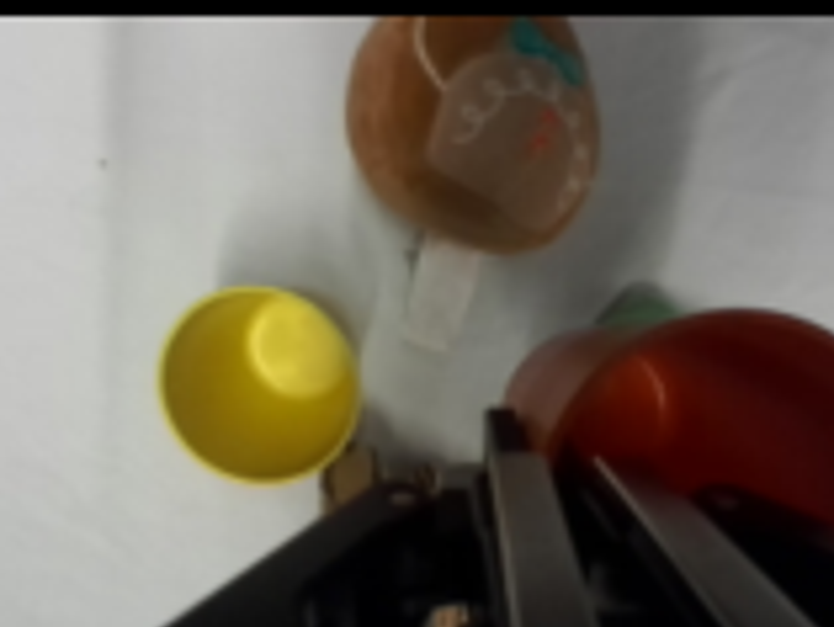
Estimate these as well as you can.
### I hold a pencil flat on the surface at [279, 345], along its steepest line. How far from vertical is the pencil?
About 88 deg

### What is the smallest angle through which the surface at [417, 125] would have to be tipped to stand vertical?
About 74 deg

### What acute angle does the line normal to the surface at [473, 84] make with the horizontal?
About 72 deg

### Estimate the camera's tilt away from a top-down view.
About 8 deg

